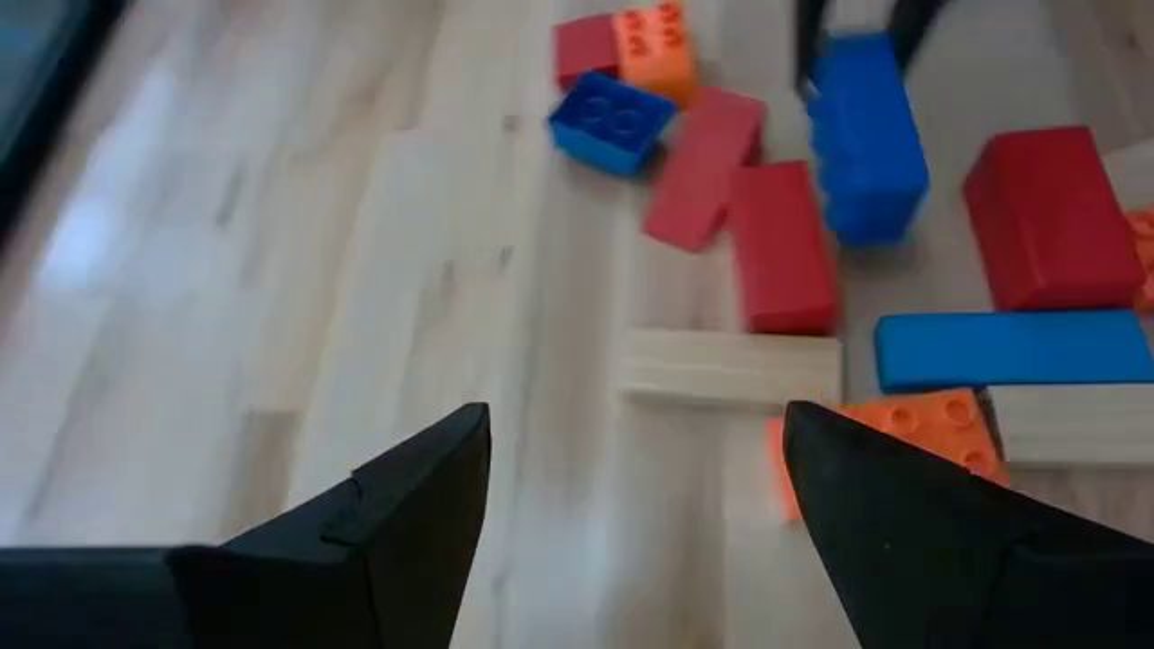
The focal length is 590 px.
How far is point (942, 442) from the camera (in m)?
0.176
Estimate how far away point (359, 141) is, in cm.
30.6
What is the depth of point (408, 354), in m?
0.251
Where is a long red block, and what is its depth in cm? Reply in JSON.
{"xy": [1052, 231], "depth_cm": 18.5}
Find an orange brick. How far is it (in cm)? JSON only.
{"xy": [934, 420], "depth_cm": 17.9}
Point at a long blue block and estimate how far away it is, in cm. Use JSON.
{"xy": [943, 350], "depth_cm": 19.1}
